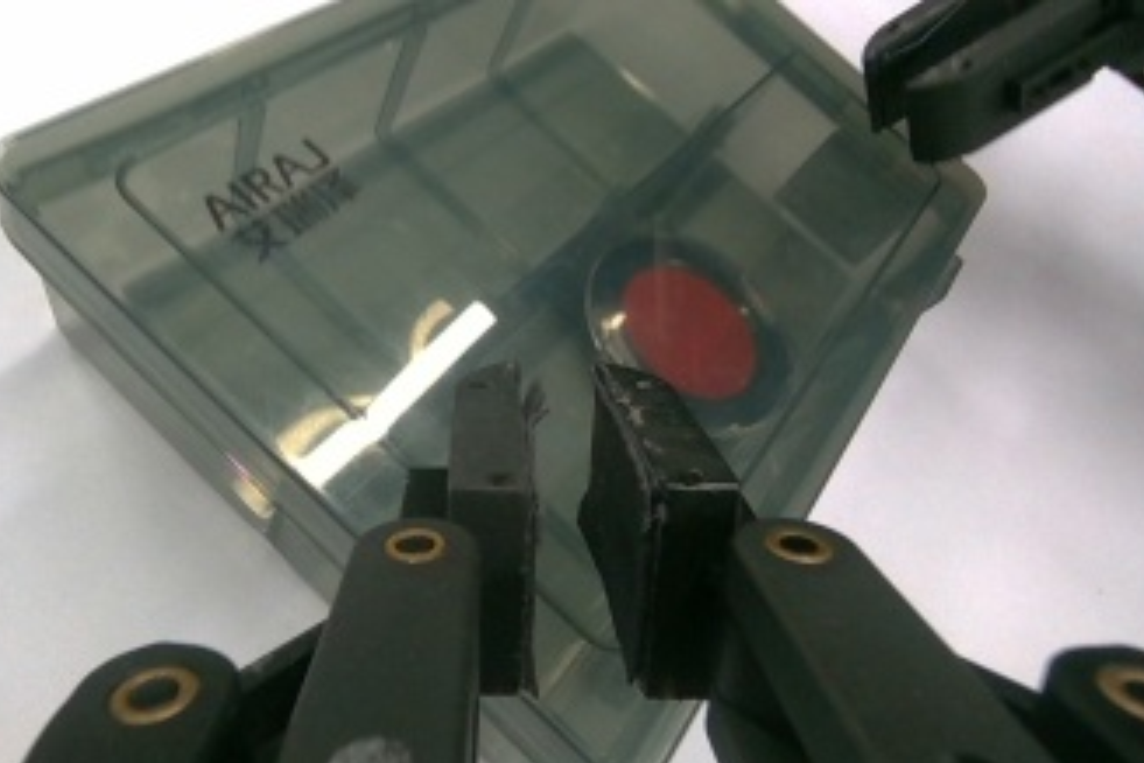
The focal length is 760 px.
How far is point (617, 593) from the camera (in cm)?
9.2
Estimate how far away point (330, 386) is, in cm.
16.7
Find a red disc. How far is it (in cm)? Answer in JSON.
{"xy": [687, 327], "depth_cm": 19.8}
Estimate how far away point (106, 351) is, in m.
0.145
